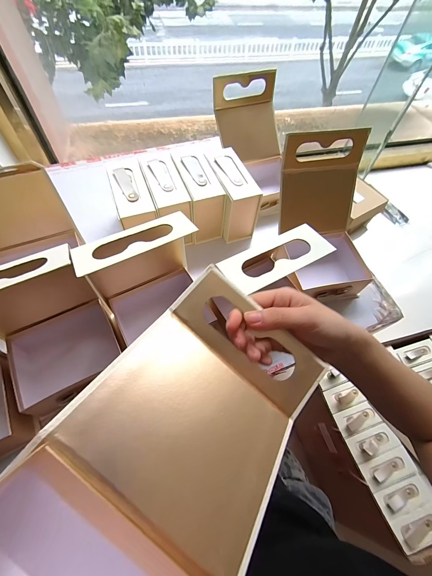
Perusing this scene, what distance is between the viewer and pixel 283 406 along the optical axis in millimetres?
223

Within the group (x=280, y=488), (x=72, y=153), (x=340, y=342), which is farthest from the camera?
(x=72, y=153)

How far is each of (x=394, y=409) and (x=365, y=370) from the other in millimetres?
75

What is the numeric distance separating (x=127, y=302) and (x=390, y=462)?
2.541 ft

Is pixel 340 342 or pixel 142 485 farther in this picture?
pixel 340 342

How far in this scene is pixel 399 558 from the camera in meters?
0.596

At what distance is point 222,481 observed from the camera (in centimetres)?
17.2

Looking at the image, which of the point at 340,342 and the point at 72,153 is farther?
the point at 72,153

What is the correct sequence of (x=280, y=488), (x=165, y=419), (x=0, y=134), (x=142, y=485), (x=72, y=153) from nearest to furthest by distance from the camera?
(x=142, y=485), (x=165, y=419), (x=280, y=488), (x=0, y=134), (x=72, y=153)

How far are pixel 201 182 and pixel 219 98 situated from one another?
0.708 feet

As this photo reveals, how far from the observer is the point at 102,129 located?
5.574ft

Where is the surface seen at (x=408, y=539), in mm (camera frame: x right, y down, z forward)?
(453, 591, 611)

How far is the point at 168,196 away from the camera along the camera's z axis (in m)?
0.441

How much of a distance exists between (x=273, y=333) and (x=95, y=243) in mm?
230

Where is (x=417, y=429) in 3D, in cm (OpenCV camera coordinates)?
(23.4, 16.4, 30.3)

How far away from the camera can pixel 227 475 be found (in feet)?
0.571

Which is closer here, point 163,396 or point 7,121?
point 163,396

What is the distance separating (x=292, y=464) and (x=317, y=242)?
469mm

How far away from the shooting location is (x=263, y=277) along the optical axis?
0.966 ft

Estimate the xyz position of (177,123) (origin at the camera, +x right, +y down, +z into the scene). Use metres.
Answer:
(-0.266, -1.141, 1.804)

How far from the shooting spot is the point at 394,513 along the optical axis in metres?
0.639

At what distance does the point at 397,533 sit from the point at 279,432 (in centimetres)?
72.9

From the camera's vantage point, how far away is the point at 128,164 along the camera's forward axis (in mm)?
471
